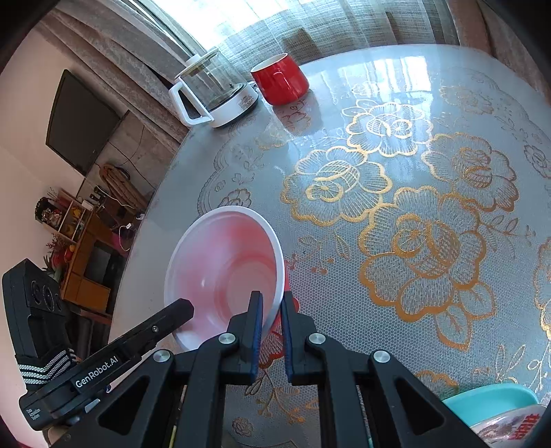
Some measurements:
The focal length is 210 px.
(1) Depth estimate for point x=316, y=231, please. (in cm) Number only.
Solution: 18.8
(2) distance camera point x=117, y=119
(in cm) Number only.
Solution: 88.4
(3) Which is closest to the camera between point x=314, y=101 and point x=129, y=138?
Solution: point x=314, y=101
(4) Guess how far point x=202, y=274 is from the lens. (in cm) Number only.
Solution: 17.9
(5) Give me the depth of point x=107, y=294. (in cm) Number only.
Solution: 198.0
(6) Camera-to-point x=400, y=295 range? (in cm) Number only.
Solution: 12.8
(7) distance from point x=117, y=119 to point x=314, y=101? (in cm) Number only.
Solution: 127.8
